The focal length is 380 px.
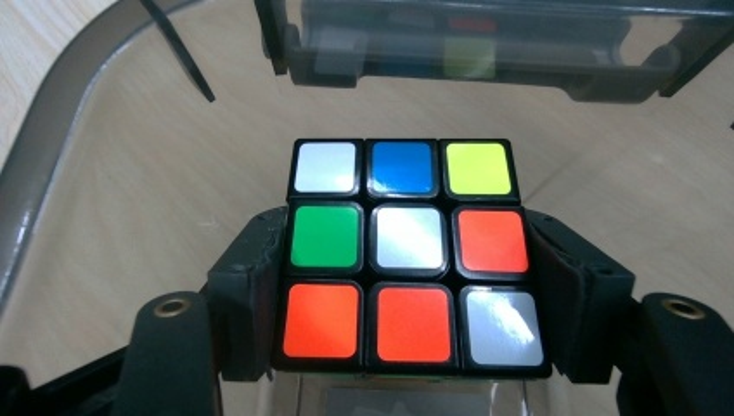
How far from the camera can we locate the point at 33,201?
7.53 inches

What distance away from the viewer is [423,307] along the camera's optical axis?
8.1 cm

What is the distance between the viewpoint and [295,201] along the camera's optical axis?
9.4 centimetres

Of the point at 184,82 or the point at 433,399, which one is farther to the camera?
the point at 184,82

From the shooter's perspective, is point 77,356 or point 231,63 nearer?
point 77,356

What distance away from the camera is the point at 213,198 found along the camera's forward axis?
194mm

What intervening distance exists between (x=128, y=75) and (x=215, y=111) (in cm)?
5.9

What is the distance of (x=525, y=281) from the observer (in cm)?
8.3

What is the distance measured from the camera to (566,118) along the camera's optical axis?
0.702 feet

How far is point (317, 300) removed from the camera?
0.270 feet

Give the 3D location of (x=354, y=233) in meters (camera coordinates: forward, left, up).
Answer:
(0.089, 0.003, -0.006)

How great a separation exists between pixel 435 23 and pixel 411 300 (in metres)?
0.061

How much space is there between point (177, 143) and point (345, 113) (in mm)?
93

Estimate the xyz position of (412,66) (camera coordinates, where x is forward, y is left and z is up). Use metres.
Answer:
(0.091, -0.011, 0.034)

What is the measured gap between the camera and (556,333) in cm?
7.5

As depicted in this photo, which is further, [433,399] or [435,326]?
[433,399]

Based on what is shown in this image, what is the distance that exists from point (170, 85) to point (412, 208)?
0.619 ft
